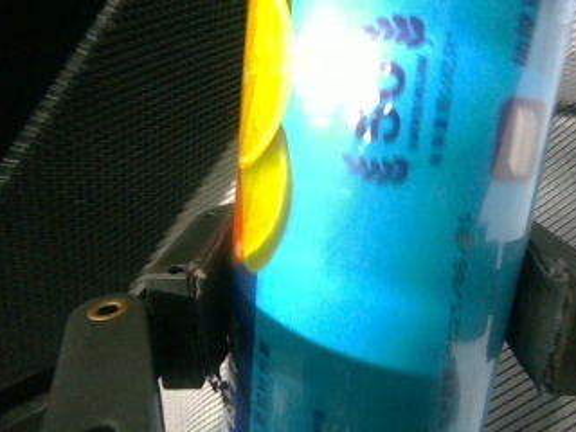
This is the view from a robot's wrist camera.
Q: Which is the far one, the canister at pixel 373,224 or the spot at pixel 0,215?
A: The spot at pixel 0,215
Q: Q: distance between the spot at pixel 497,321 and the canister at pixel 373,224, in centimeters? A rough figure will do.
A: 3 cm
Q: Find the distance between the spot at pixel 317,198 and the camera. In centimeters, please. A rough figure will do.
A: 6 cm
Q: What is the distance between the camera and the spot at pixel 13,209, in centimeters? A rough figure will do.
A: 16 cm
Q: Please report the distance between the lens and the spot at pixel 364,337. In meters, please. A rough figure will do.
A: 0.06 m
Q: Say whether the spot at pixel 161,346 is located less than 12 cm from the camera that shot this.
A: Yep
